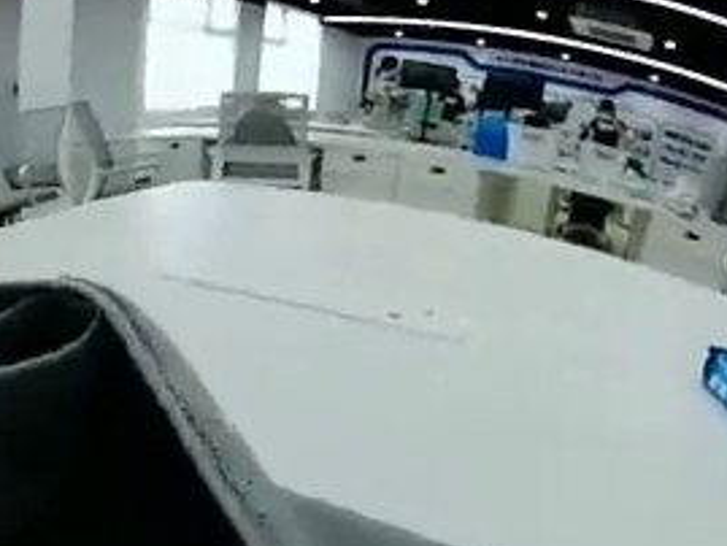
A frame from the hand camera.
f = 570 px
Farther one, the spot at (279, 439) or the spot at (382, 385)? The spot at (382, 385).
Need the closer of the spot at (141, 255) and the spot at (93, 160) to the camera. The spot at (141, 255).
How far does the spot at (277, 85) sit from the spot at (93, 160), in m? 4.23 m.
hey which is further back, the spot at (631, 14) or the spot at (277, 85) The spot at (277, 85).
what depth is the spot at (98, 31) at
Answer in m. 3.77 m.
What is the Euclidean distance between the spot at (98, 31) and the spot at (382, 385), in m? 4.41 m.
